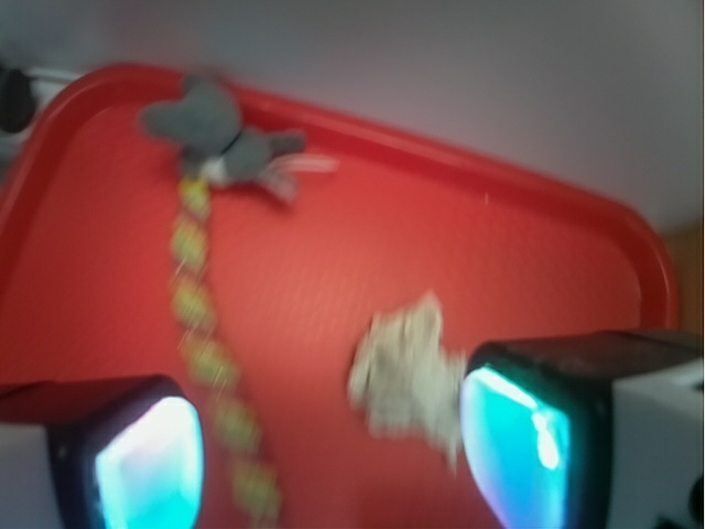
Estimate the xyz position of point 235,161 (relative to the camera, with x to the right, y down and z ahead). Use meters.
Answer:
(-0.056, -0.061, 0.204)

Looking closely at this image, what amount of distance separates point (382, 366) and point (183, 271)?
0.395 ft

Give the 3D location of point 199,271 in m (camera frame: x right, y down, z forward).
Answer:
(-0.075, 0.001, 0.200)

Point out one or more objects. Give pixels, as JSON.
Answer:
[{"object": "rope", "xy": [209, 353]}]

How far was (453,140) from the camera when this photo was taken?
223mm

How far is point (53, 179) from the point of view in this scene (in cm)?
21.0

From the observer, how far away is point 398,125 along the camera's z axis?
222mm

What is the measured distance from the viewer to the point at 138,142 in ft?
0.724

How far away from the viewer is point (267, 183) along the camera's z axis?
21.1cm

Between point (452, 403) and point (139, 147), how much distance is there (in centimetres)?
23.7

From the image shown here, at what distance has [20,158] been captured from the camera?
0.199 m

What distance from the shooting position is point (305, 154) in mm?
224

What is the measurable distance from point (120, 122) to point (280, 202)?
118 millimetres

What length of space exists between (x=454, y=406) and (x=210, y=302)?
142 millimetres

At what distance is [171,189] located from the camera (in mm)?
215
